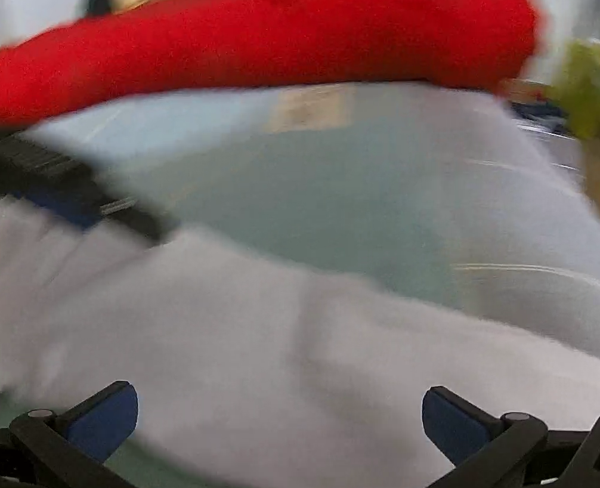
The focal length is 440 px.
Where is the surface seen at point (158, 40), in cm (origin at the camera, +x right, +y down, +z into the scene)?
(-17.1, -25.6, 49.0)

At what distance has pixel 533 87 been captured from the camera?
1.937m

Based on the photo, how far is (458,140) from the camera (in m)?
0.369

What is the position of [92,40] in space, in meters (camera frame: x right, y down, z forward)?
(-0.272, -0.280, 0.503)

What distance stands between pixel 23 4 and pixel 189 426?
268.9cm

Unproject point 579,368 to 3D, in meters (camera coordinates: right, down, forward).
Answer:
(0.130, 0.054, 0.169)

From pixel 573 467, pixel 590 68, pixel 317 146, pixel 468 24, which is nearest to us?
pixel 573 467

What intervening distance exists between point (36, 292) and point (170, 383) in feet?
0.383

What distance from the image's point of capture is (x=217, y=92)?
19.88 inches

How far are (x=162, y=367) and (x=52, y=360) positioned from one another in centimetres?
5.9

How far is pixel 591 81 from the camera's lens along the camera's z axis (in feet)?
4.992

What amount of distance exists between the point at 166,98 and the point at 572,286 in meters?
0.479

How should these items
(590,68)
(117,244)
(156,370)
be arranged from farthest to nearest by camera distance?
1. (590,68)
2. (117,244)
3. (156,370)

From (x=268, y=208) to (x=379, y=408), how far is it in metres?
0.163

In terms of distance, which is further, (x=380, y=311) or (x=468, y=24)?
(x=468, y=24)

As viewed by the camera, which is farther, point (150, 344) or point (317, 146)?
point (317, 146)

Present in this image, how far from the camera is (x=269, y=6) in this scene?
0.489m

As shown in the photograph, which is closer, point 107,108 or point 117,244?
point 117,244

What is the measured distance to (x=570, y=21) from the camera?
1741mm

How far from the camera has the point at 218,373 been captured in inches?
6.98

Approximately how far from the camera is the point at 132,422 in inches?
4.44

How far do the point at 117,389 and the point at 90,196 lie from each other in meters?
0.109

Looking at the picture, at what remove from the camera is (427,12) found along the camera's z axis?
1.493 ft
